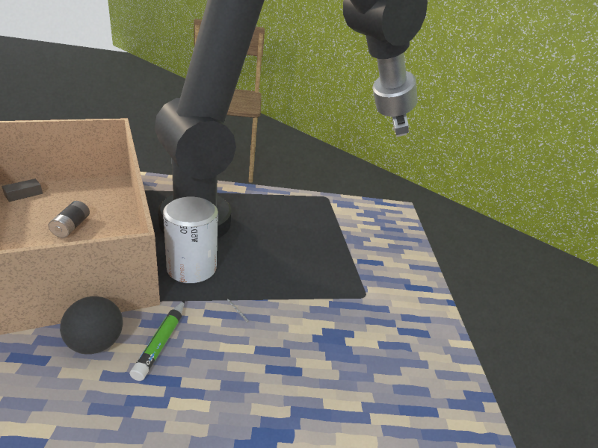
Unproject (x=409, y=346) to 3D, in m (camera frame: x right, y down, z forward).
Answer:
(0.151, 0.167, 0.578)

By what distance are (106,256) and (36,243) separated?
223 millimetres

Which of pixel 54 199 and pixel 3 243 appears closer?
pixel 3 243

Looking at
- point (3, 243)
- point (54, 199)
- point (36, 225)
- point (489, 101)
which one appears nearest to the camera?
point (3, 243)

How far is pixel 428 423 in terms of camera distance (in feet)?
1.591

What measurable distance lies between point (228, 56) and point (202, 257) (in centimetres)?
28.2

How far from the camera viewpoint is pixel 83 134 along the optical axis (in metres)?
0.773

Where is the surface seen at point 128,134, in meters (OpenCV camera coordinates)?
(-0.298, -0.158, 0.738)

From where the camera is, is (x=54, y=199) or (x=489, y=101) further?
(x=489, y=101)

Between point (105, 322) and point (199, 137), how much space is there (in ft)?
0.912

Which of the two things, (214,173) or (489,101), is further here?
(489,101)

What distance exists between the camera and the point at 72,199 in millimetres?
755

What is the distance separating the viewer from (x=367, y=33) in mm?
709

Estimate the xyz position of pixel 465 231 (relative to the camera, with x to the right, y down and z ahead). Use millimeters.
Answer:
(1000, 47, 2535)

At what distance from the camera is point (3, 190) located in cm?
73.0

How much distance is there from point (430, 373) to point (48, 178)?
0.742m

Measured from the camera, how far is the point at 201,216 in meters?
0.575

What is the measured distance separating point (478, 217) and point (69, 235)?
2529 mm

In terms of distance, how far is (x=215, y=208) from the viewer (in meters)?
0.599

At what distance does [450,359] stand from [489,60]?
2316mm

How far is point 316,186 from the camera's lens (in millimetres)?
2767

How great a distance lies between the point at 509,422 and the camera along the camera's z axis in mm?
1500

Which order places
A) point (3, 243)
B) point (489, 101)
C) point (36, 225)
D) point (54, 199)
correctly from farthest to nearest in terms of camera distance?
1. point (489, 101)
2. point (54, 199)
3. point (36, 225)
4. point (3, 243)
